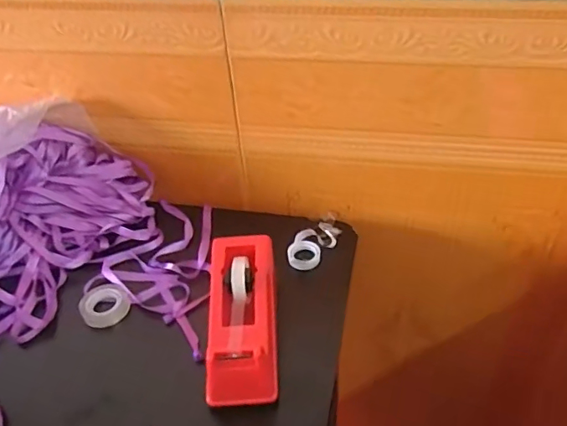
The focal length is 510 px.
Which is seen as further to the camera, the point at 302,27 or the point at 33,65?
the point at 33,65

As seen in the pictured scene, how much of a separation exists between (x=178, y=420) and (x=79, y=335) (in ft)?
0.535

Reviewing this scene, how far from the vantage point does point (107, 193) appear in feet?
2.064

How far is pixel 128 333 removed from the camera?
0.535 m

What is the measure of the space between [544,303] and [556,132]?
0.305 meters

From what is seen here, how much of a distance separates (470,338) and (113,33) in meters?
0.673

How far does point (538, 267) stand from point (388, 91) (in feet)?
1.069

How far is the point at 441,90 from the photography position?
530 millimetres

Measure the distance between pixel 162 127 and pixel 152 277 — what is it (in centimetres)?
19.8

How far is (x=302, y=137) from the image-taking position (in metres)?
0.610

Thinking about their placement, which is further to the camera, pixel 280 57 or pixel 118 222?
pixel 118 222

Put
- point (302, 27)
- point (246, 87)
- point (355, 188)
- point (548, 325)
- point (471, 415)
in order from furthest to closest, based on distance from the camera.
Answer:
point (471, 415) → point (548, 325) → point (355, 188) → point (246, 87) → point (302, 27)

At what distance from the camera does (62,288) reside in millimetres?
571

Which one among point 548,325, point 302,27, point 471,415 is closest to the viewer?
point 302,27

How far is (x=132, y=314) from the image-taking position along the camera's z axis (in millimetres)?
545

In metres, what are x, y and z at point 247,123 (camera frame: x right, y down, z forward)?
(-0.043, -0.107, 0.607)

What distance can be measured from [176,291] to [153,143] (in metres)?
0.215

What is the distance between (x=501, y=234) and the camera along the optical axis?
0.637 meters

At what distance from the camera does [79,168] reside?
644 mm

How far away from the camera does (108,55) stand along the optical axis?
0.588m

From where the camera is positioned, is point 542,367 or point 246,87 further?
point 542,367

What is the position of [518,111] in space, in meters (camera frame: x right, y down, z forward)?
(0.248, -0.107, 0.524)

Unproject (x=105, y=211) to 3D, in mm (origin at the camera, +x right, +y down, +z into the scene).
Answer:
(-217, -2, 630)
